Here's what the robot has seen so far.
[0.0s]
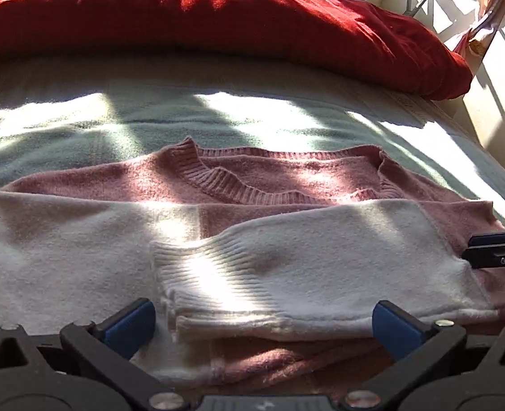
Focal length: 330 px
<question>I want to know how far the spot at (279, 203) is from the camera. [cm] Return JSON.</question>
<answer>{"value_cm": 24.3}</answer>
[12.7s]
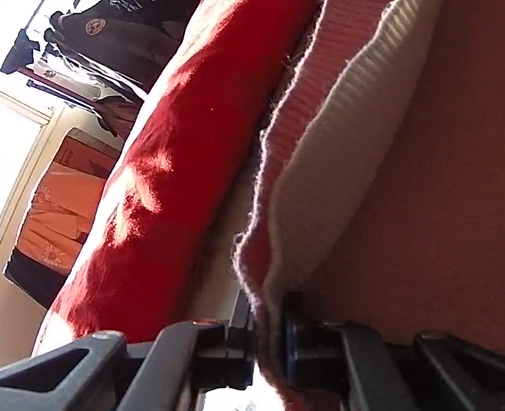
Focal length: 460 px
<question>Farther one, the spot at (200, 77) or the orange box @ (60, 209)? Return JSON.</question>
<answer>{"value": "orange box @ (60, 209)"}</answer>
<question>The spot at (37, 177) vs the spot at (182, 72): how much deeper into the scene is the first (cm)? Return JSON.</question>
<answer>{"value_cm": 157.3}</answer>
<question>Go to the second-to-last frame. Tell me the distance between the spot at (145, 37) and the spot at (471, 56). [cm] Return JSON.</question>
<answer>{"value_cm": 186.1}</answer>
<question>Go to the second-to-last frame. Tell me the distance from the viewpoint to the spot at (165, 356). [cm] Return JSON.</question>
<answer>{"value_cm": 12.7}</answer>
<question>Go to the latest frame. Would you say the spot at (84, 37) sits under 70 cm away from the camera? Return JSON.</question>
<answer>{"value": false}</answer>
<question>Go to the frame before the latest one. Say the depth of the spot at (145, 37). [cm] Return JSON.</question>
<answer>{"value_cm": 43.2}</answer>
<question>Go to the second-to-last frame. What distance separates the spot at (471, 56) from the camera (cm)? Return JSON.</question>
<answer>{"value_cm": 147.8}</answer>
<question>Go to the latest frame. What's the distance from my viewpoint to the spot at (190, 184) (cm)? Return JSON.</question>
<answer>{"value_cm": 52.3}</answer>
